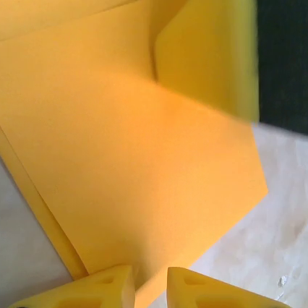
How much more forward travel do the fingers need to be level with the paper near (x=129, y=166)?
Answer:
Around 1.3 centimetres to go.
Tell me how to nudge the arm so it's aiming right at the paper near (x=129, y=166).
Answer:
0.6 centimetres left and 3.5 centimetres up should do it.
